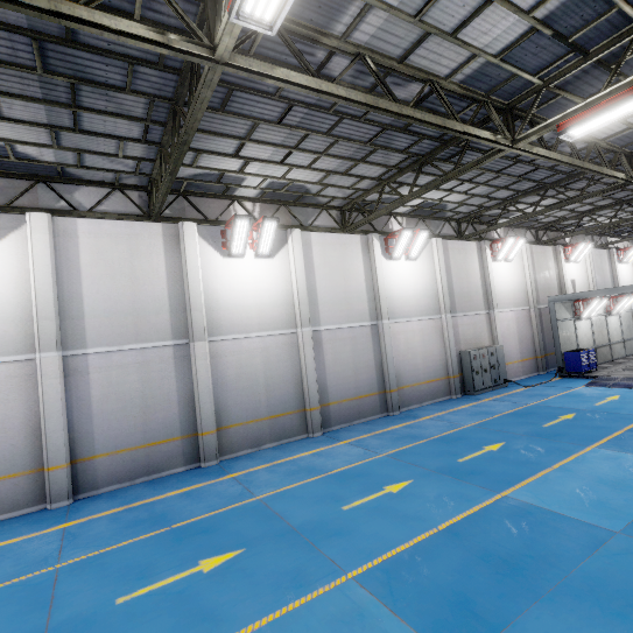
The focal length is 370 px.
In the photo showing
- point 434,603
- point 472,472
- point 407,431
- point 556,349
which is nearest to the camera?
point 434,603

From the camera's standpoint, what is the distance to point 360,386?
15.6 m

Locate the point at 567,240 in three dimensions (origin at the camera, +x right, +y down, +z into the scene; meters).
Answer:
(17.53, -5.29, 25.76)

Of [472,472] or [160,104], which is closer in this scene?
[160,104]

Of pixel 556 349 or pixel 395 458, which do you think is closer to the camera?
pixel 395 458

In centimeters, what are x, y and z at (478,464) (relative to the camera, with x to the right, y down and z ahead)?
(421, 384, 960)

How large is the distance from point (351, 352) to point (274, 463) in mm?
5725

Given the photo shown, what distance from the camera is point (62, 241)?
10.9 metres

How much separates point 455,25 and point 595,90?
5.17 meters

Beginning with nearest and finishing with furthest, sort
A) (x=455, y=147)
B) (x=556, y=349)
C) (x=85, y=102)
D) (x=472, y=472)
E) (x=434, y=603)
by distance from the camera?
(x=434, y=603)
(x=85, y=102)
(x=472, y=472)
(x=455, y=147)
(x=556, y=349)

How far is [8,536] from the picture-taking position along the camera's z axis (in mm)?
8618

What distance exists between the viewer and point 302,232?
1495 centimetres

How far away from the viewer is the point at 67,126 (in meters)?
8.69

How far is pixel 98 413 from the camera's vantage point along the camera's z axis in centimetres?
1088

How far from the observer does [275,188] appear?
13396mm

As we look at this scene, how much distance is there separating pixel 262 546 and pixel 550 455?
765 cm

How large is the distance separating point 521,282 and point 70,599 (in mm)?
24017

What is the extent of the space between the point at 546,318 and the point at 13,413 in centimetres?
2627

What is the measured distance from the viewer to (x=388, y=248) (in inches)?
673

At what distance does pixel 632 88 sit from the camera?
24.0 feet

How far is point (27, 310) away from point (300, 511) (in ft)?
29.5

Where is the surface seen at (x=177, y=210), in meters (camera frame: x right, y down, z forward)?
(-4.65, -3.56, 12.63)

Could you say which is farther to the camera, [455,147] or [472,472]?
[455,147]
